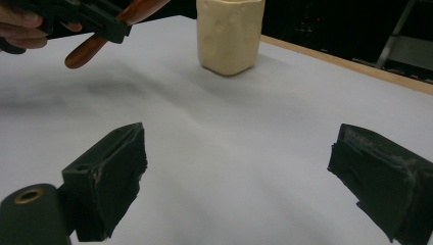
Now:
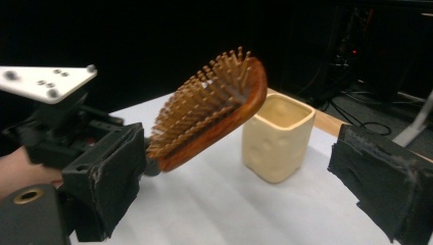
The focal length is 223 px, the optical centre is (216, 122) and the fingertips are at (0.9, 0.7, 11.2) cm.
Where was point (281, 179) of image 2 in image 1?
[236, 71]
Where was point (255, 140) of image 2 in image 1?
[208, 27]
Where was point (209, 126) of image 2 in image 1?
out of view
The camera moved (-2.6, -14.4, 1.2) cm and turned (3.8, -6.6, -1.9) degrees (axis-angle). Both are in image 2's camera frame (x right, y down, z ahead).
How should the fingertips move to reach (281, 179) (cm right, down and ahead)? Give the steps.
In image 1: (236, 71)
Lens distortion: small
Without the rotation = (236, 71) rotated by (-3.8, 6.6, 1.9) degrees = (263, 87)
Disparity in y = 87 − 179 = -92 px
Pixels from centre = 87 − 122 = -35 px
Depth = (focal length × move down − pixels from centre × move ahead) / disparity = (223 × (-14.4) − (-35) × 1.2) / (-92) = (-3211.2 − (-42)) / (-92) = -3169.2 / (-92) = 34.4 cm
Right of the camera = (x − centre x) × depth / focal length = (281 − 216) × 34.4 / 223 = 10.0 cm
Down from the camera = (y − centre y) × depth / focal length = (179 − 122) × 34.4 / 223 = 8.8 cm
From the fingertips = (right, down, depth) − fingertips = (10.0, 8.8, 34.4) − (0.9, 0.7, 11.2) = (9.1, 8.1, 23.2) cm
Would closing now pinch that exact spot? no
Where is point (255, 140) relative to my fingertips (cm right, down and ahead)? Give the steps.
In image 1: (208, 27)
Lens distortion: small
Without the rotation = (208, 27) rotated by (-3.8, 6.6, 1.9) degrees = (236, 44)
Disparity in y = 44 − 140 = -96 px
Pixels from centre = 44 − 122 = -78 px
Depth = (focal length × move down − pixels from centre × move ahead) / disparity = (223 × (-14.4) − (-78) × 1.2) / (-96) = (-3211.2 − (-93.6)) / (-96) = -3117.6 / (-96) = 32.5 cm
Right of the camera = (x − centre x) × depth / focal length = (255 − 216) × 32.5 / 223 = 5.7 cm
Down from the camera = (y − centre y) × depth / focal length = (140 − 122) × 32.5 / 223 = 2.6 cm
From the fingertips = (right, down, depth) − fingertips = (5.7, 2.6, 32.5) − (0.9, 0.7, 11.2) = (4.8, 1.9, 21.3) cm
Would closing now pinch that exact spot? no
